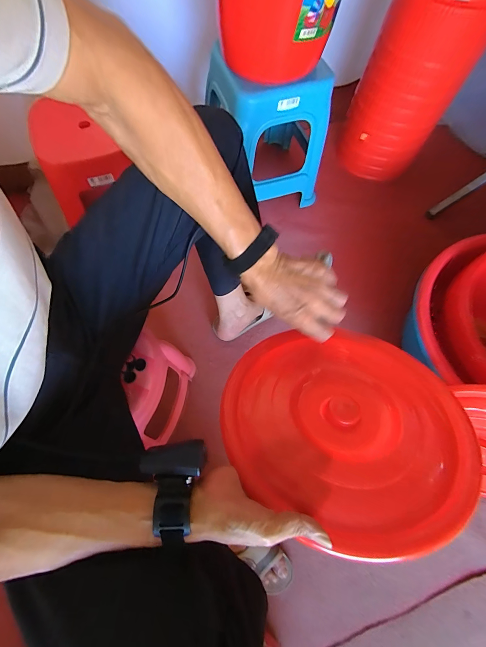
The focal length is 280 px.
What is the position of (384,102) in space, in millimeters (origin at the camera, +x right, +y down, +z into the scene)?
(405, -632, 945)

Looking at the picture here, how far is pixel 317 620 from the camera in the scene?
53.7 cm

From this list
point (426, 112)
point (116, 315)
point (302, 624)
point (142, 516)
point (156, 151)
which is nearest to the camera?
point (142, 516)

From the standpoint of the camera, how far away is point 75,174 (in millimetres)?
674

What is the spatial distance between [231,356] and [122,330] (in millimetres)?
415

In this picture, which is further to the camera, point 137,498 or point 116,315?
point 116,315

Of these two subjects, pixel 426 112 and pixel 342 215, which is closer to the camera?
pixel 426 112

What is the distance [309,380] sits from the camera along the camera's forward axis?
39.8 centimetres

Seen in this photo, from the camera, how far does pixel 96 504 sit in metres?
0.242

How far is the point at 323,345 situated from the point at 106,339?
0.325m

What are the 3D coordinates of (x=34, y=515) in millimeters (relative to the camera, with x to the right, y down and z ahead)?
(-189, 174, 223)

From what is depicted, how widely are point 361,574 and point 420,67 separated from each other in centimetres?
124.3

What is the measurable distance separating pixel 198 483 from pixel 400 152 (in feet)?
3.875

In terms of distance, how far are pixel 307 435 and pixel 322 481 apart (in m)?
0.055

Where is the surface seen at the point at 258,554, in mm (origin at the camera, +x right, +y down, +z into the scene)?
(30, 460, 515)

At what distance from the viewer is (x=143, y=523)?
0.800 feet

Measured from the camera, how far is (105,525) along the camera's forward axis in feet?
0.771

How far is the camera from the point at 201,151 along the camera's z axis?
300mm

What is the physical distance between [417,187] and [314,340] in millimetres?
920

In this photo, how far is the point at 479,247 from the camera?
78.3cm

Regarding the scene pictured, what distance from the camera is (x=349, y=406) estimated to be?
1.211 feet

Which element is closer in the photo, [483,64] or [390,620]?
[390,620]

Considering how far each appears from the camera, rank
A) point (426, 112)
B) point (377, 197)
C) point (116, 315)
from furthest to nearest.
point (377, 197)
point (426, 112)
point (116, 315)
